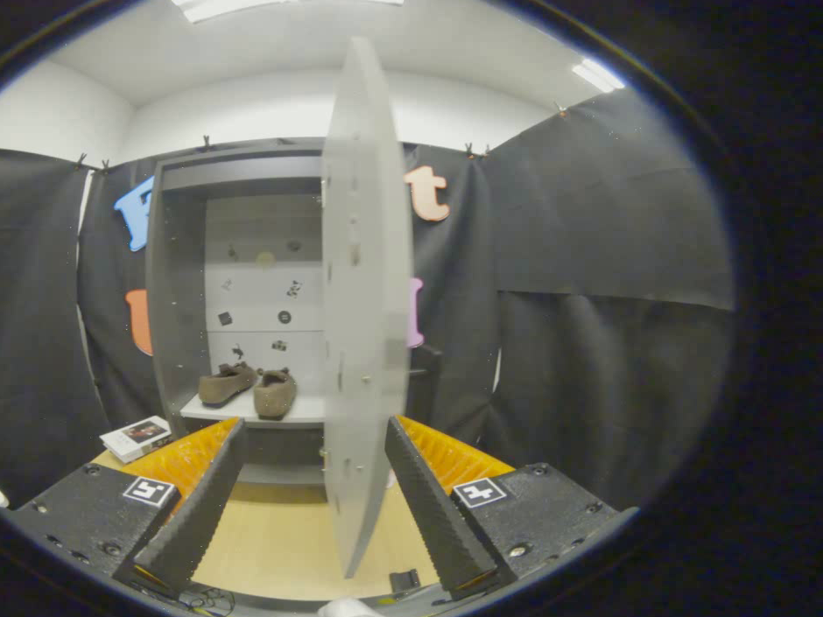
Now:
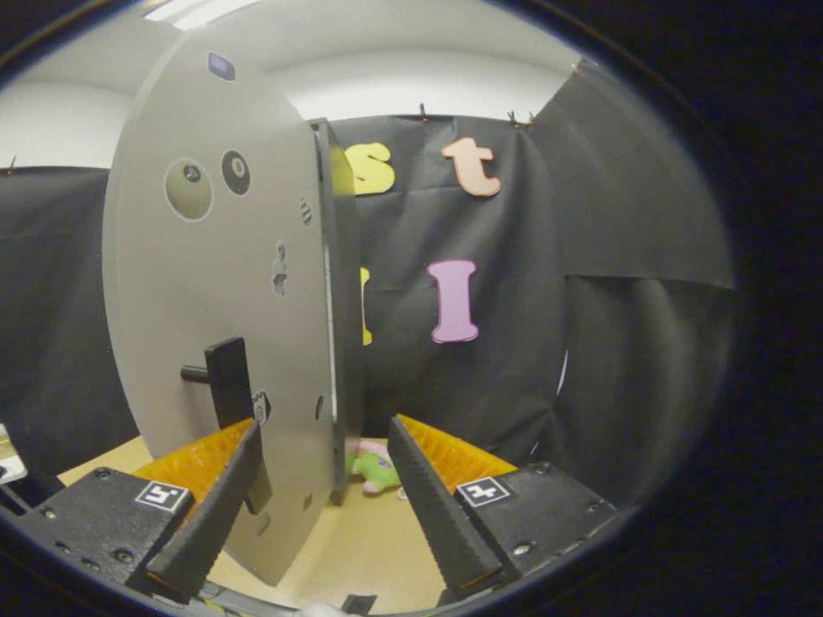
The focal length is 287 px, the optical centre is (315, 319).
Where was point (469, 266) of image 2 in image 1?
[417, 282]
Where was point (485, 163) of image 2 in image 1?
[438, 190]
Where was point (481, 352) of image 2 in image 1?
[425, 357]
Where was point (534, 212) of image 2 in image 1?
[475, 236]
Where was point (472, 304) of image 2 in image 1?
[419, 316]
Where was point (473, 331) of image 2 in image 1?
[419, 339]
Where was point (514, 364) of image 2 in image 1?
[454, 366]
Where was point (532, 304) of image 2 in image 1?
[470, 315]
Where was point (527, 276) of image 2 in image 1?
[466, 292]
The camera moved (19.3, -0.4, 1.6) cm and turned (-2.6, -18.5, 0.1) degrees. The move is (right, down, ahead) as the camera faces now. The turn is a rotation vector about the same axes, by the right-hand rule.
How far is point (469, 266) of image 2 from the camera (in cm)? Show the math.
Match in image 1: (417, 282)
Lens distortion: too large to triangulate
Depth ≈ 86.2 cm
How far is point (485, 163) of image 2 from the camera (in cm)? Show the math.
Match in image 1: (438, 190)
Lens distortion: too large to triangulate
Depth ≈ 77.0 cm
